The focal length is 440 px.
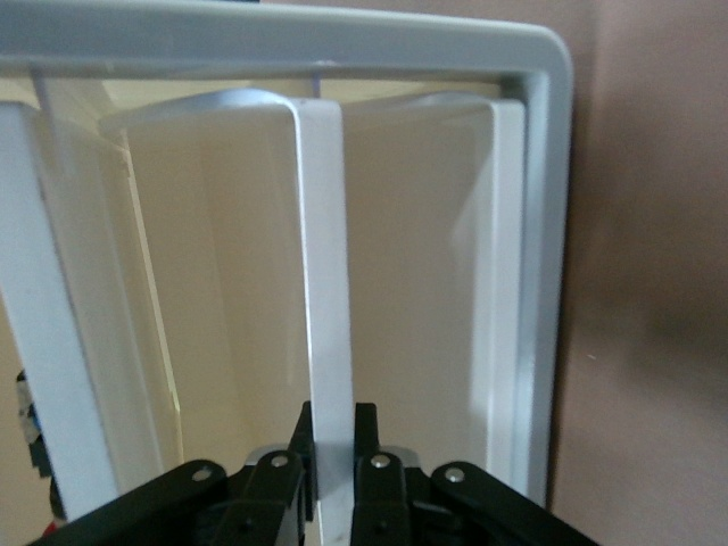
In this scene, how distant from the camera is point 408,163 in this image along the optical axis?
0.218 metres

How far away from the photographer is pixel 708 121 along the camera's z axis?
11.5 centimetres

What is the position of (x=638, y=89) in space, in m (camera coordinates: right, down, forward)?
(0.081, -0.056, 0.131)

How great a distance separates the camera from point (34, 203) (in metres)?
0.098

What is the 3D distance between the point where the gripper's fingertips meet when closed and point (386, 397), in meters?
0.122

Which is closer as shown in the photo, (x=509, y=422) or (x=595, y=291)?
(x=595, y=291)

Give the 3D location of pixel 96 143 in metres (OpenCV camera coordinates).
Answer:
(-0.104, -0.051, 0.168)

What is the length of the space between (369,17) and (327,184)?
4.2 cm

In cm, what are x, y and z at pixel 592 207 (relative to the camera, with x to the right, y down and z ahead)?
(7.7, -2.4, 15.0)

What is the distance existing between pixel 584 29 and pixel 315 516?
0.178 m

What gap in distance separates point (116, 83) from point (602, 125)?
0.493 feet

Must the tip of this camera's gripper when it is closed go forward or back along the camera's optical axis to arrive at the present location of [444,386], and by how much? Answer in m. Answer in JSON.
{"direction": "forward", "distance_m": 0.067}

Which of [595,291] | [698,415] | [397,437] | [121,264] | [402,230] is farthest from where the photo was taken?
[397,437]

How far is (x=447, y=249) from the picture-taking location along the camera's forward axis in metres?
0.209

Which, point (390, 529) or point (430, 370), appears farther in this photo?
point (430, 370)

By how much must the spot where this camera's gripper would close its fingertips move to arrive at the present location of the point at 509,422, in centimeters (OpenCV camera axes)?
(6.6, -0.5, 0.9)

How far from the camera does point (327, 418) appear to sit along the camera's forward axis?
0.125 m

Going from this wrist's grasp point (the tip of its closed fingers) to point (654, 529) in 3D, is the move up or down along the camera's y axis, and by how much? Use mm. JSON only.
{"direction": "down", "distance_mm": 20}

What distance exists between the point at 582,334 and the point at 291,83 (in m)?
0.129

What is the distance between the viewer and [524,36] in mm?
129

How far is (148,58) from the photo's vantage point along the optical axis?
9.1cm

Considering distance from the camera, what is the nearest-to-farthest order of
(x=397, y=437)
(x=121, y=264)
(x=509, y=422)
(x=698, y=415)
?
1. (x=698, y=415)
2. (x=509, y=422)
3. (x=121, y=264)
4. (x=397, y=437)

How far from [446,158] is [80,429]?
0.163m

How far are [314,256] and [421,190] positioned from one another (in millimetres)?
116

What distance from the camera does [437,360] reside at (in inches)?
9.24

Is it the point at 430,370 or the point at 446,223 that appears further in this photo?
the point at 430,370

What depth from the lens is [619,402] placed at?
0.149 meters
